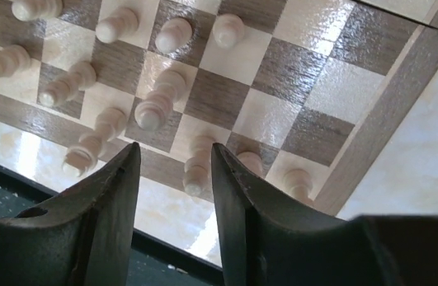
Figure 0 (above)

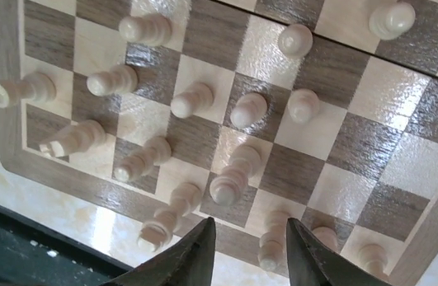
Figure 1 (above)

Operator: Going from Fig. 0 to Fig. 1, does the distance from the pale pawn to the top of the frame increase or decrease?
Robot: increase
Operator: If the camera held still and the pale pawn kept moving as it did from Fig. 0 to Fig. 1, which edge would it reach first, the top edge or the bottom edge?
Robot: the bottom edge
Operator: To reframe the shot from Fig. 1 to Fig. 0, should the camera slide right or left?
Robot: right
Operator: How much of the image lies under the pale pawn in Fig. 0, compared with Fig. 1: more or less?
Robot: more
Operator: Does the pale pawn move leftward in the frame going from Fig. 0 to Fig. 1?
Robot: no
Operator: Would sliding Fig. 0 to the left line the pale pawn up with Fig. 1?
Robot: no
